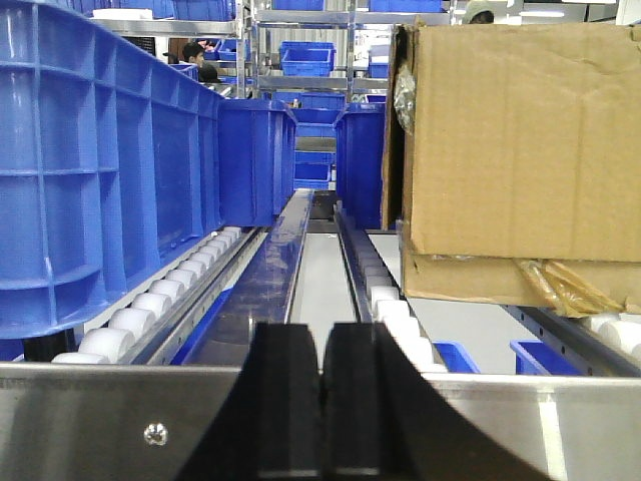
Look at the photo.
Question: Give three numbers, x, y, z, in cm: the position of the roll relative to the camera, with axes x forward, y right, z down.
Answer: (27.3, -11.5, 6.6)

